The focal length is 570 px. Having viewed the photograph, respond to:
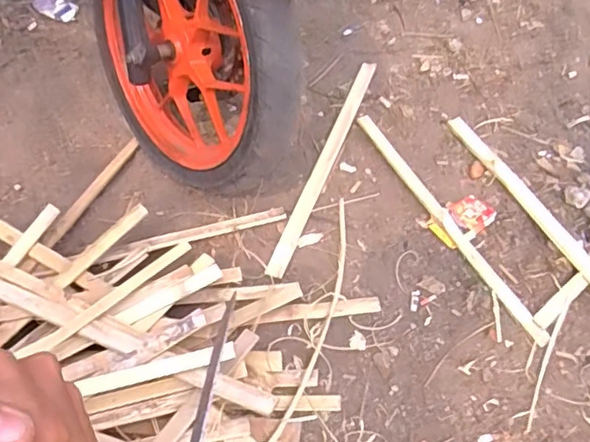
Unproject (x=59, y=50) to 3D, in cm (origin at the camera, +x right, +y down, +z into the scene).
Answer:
(-51.8, -37.5, 125.5)

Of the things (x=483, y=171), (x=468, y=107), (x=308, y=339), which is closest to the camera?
(x=308, y=339)

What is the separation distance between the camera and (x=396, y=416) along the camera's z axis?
0.789 m

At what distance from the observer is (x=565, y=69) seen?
1.233 meters

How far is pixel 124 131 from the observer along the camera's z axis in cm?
110.6

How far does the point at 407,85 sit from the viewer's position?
47.09 inches

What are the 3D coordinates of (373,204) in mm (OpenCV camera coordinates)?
(139, -29, 1007)

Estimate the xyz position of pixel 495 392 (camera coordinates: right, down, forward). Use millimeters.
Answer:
(282, 241, 803)

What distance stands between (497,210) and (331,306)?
34.9 cm

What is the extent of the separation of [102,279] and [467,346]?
560mm

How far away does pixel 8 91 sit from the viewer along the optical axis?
1.194 meters

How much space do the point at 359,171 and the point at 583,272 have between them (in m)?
0.408

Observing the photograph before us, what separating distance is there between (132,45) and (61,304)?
1.304 ft

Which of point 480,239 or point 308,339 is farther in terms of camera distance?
point 480,239

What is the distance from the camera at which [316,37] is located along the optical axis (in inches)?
50.66

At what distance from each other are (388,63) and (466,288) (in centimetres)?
56.3

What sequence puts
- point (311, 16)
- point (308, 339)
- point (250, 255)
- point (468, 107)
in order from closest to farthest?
1. point (308, 339)
2. point (250, 255)
3. point (468, 107)
4. point (311, 16)

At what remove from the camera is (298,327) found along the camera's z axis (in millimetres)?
863

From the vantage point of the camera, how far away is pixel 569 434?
2.509 feet

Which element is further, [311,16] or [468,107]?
[311,16]

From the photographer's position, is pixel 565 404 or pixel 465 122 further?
pixel 465 122

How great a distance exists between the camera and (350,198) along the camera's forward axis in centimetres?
101.6

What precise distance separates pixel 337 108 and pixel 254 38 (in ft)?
1.470
